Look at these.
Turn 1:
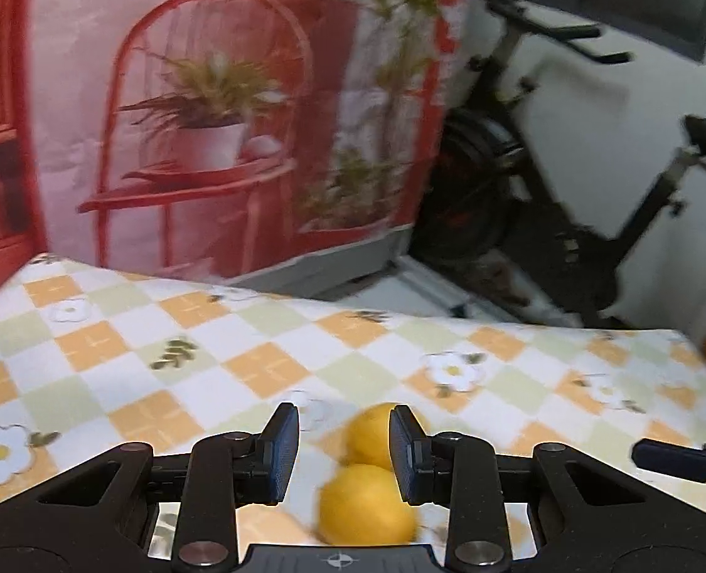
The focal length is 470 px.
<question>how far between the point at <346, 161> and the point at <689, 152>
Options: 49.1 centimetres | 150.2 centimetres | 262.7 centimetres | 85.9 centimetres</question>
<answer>85.9 centimetres</answer>
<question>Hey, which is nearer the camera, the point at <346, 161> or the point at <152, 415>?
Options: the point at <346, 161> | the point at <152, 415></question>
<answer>the point at <152, 415></answer>
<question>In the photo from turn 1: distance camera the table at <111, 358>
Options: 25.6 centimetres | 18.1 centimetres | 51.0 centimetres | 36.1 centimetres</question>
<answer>36.1 centimetres</answer>
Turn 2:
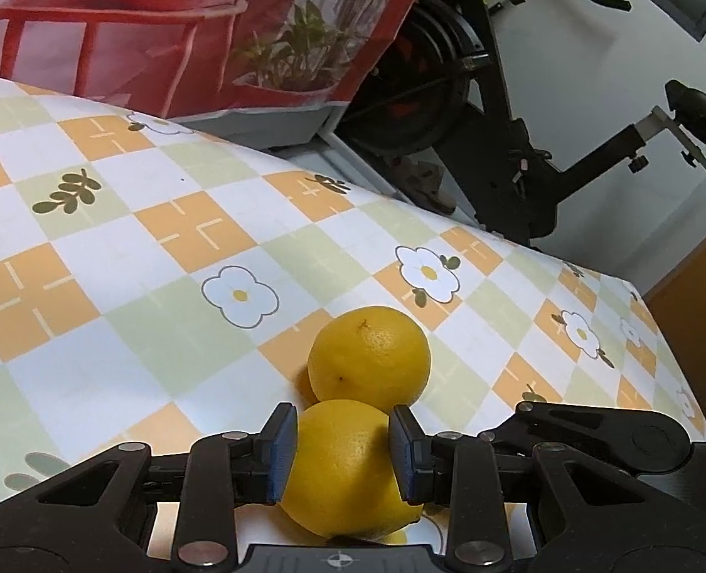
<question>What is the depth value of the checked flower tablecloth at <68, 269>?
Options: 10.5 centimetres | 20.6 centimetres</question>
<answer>20.6 centimetres</answer>
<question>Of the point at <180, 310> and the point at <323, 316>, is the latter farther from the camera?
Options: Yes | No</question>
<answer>Yes</answer>
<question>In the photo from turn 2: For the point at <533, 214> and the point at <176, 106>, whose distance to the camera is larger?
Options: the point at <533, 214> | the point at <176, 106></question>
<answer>the point at <533, 214></answer>
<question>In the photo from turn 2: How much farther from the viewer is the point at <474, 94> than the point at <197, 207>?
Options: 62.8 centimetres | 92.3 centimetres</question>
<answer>92.3 centimetres</answer>
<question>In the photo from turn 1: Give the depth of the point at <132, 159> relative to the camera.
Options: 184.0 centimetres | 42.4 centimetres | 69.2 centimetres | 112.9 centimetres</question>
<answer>69.2 centimetres</answer>
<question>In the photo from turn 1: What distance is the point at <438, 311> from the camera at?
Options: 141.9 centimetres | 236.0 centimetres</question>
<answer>141.9 centimetres</answer>
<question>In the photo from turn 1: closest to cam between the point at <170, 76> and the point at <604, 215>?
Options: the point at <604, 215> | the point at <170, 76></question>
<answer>the point at <170, 76></answer>
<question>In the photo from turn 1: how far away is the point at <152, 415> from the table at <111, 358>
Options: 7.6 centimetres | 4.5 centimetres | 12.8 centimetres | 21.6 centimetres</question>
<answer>7.6 centimetres</answer>
